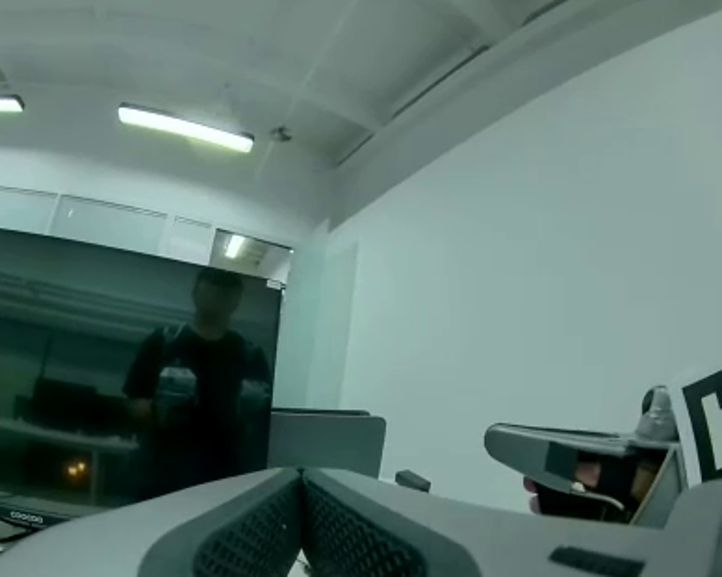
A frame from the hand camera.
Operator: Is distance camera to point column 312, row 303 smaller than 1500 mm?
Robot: No.
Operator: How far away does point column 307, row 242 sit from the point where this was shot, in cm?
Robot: 371.6 cm.
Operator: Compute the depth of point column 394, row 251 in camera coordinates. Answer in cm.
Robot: 251.9 cm.
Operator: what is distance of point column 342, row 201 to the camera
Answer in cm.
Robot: 423.5 cm.
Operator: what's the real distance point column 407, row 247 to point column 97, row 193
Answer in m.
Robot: 3.470 m.
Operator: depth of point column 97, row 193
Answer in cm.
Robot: 237.3 cm.
